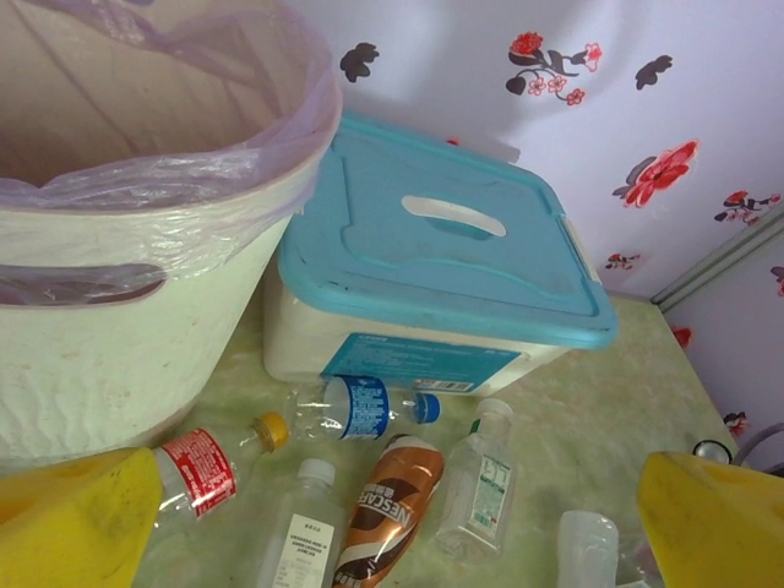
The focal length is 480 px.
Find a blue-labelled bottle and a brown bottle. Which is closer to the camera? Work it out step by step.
Blue-labelled bottle: pixel (361, 408), depth ≈ 43.2 cm
Brown bottle: pixel (392, 507), depth ≈ 38.7 cm
Depths: 38.7 < 43.2
Closer to the camera: brown bottle
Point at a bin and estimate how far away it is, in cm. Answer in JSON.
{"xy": [112, 308], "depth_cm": 18.6}
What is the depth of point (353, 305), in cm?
33.8
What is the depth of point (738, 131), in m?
0.634
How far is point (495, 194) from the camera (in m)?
0.514
